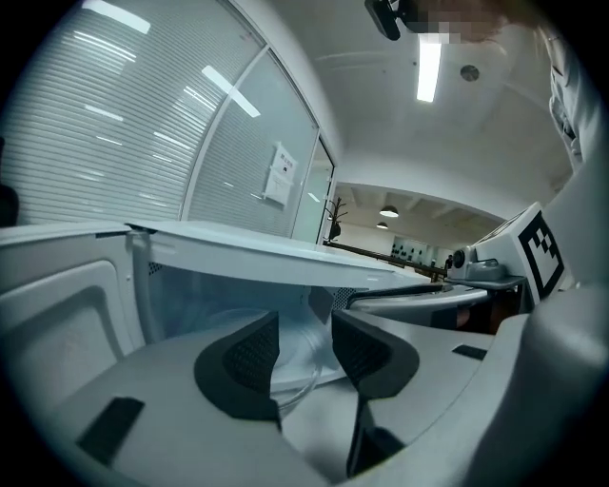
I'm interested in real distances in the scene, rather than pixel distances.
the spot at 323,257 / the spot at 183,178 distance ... 77 cm.
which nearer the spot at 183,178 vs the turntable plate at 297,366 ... The turntable plate at 297,366.
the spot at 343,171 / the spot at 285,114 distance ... 161 cm.
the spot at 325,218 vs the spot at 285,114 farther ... The spot at 325,218.
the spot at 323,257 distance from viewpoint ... 17 cm.
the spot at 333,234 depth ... 227 cm.
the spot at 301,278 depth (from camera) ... 16 cm.
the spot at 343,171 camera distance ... 237 cm.
